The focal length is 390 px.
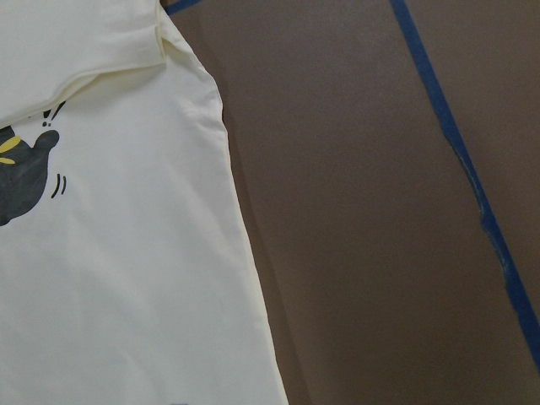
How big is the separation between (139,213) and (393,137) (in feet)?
0.66

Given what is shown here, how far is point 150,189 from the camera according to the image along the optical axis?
12.29 inches

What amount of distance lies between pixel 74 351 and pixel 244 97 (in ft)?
0.78

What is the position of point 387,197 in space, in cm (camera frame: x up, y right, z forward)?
(0.2, 8.0, 26.7)

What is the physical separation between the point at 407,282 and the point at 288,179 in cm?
10.8

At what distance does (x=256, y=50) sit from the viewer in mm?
317

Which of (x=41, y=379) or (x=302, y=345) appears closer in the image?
(x=302, y=345)

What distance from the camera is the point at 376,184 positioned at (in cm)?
27.1

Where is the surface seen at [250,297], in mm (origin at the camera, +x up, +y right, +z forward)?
(-67, -15, 271)

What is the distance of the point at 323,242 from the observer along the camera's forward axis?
0.893ft

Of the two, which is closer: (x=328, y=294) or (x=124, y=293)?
(x=328, y=294)

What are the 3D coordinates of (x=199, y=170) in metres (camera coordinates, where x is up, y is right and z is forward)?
(0.024, -0.056, 0.305)

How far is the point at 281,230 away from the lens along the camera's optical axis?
0.28 m

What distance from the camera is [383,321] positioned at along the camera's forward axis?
0.826 ft

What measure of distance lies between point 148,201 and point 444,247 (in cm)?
21.9

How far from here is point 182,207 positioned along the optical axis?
0.990 feet

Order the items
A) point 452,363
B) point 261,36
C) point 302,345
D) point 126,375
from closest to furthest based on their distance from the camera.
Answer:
point 452,363 < point 302,345 < point 126,375 < point 261,36

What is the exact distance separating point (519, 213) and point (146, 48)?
12.41 inches

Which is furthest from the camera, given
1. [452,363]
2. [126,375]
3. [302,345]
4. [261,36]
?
[261,36]

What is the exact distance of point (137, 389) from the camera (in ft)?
0.93

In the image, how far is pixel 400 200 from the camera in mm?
264

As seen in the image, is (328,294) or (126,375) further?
(126,375)

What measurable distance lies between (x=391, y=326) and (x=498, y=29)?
8.55 inches
